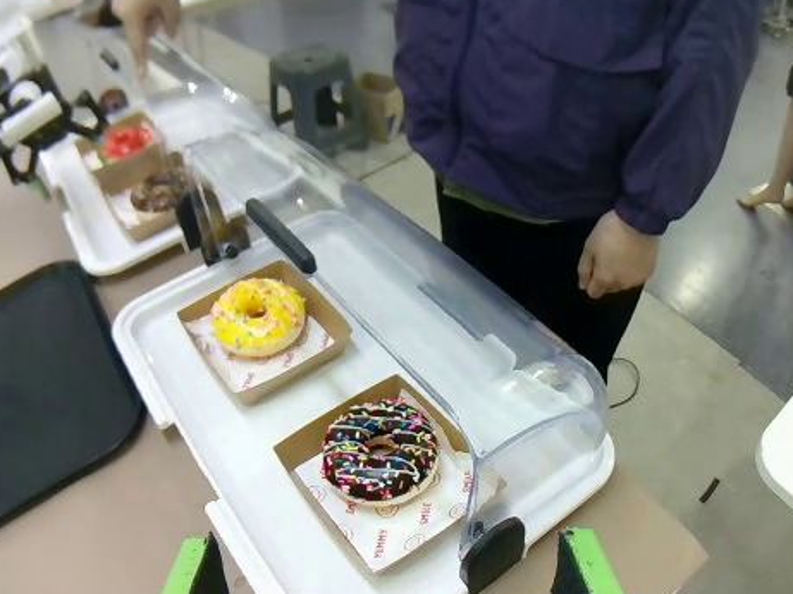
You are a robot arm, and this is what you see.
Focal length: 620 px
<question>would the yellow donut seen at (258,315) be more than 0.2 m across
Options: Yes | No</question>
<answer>No</answer>
